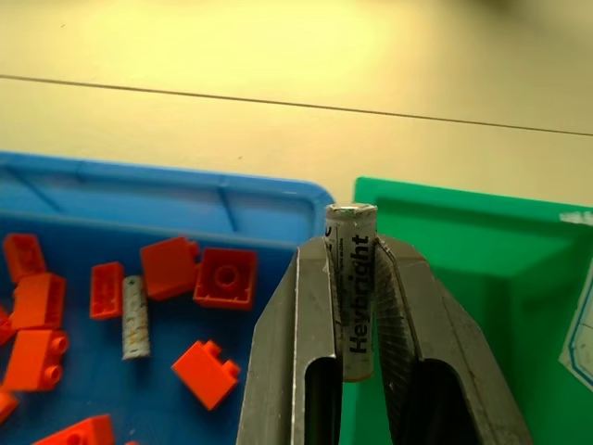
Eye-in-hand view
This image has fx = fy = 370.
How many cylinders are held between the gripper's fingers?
Just one
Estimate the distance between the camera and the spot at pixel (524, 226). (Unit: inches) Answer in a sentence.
From where the picture was taken, the spot at pixel (524, 226) is about 6.5 inches away.
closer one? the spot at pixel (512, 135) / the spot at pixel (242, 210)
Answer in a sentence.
When the spot at pixel (512, 135) and the spot at pixel (242, 210) are compared by distance to the camera, the closer is the spot at pixel (242, 210).
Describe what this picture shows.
A gripper holds a small labelled cylinder above a blue bin of red toy bricks and a green bin, on a pale surface.
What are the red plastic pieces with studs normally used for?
Building toy models
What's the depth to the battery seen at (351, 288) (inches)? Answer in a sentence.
Looking through the camera, the battery seen at (351, 288) is about 3.7 inches away.
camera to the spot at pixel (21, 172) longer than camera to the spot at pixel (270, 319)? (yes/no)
Yes.
